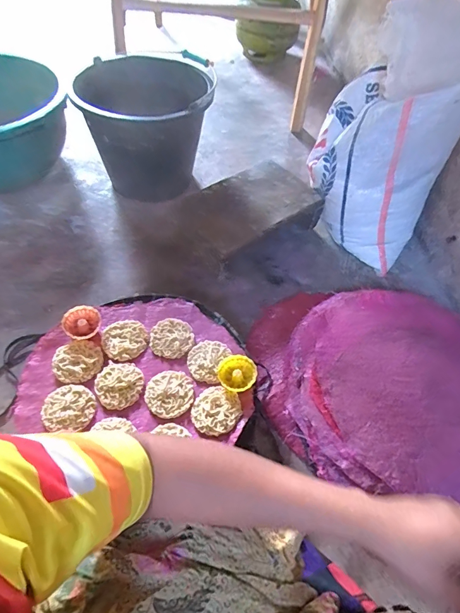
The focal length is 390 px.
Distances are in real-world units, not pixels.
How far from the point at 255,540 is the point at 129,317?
448mm

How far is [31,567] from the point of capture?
0.216m

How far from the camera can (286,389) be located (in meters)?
0.698

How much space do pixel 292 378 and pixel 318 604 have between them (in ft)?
1.100

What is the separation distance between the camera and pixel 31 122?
33.89 inches

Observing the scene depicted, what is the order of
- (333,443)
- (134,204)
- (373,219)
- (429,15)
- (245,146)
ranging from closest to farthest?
(333,443), (429,15), (373,219), (134,204), (245,146)

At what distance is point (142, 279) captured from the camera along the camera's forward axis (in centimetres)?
86.7

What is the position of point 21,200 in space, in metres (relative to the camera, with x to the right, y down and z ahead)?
(-0.537, -0.273, 1.002)

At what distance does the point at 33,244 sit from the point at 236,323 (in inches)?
20.12

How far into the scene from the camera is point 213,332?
70.7 centimetres

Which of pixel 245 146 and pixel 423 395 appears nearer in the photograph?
pixel 423 395

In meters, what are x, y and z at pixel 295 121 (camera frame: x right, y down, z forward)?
(0.205, -0.582, 1.219)

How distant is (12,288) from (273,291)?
1.845 feet

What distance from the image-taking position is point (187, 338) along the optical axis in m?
0.685

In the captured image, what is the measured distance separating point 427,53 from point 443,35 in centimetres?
3.4

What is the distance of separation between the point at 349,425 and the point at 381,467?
0.249 ft

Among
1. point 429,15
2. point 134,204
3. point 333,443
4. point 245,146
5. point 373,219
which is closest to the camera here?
point 333,443

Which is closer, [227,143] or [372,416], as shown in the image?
[372,416]

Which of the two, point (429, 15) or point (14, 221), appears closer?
point (429, 15)

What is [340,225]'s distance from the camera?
0.900 meters

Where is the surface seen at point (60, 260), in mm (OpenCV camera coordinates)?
(-389, -105, 890)

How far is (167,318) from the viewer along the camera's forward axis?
0.704 meters

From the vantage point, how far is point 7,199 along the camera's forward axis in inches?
39.73
